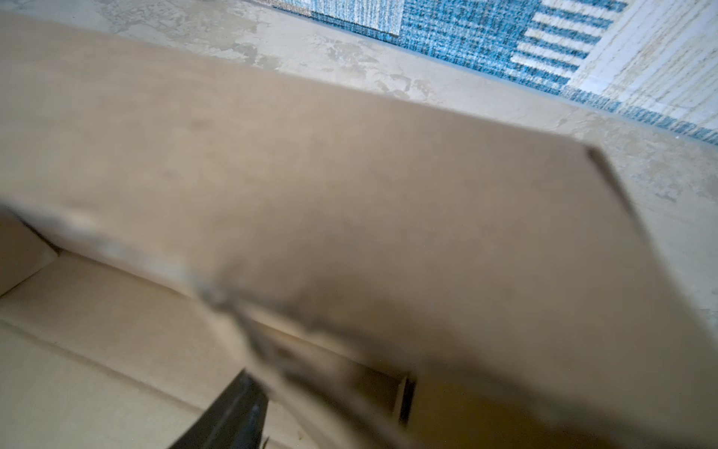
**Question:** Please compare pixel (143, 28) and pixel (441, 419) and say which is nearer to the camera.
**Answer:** pixel (441, 419)

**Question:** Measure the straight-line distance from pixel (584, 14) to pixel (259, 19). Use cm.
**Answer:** approx. 36.6 cm

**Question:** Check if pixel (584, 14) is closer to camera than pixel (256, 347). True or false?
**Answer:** false

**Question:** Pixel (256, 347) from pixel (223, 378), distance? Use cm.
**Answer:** approx. 4.8 cm

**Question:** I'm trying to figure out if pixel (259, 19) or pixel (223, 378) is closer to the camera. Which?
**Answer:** pixel (223, 378)

